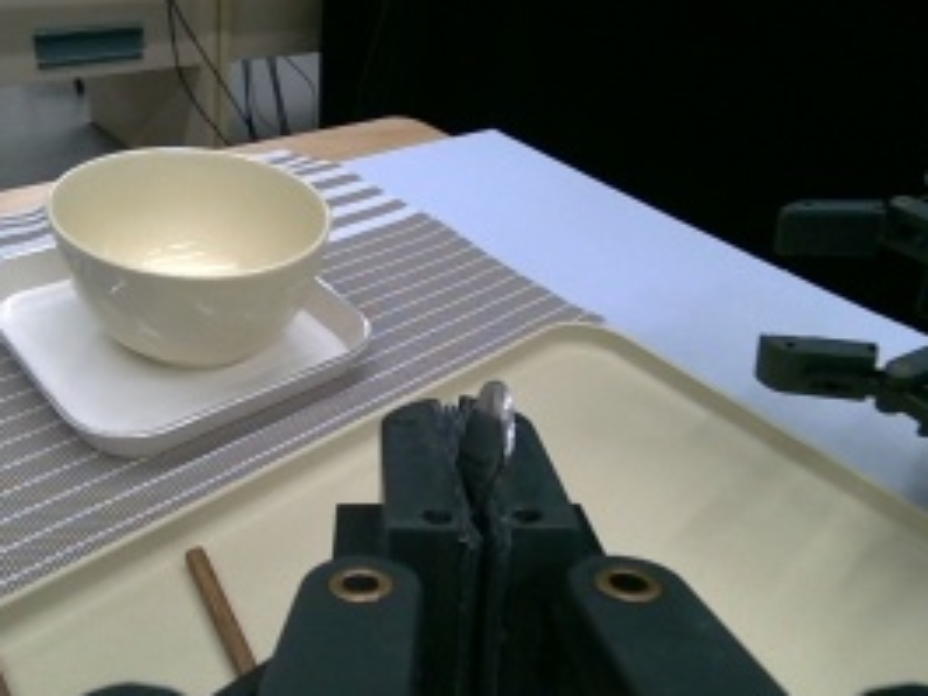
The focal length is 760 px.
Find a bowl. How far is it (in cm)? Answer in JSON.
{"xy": [187, 225], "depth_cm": 37.9}
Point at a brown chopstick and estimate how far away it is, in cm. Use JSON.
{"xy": [197, 561], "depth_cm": 26.2}
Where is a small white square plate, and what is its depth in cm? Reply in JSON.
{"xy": [138, 403], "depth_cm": 32.5}
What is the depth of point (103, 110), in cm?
201.1
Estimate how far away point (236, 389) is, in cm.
34.1
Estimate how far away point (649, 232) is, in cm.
54.1
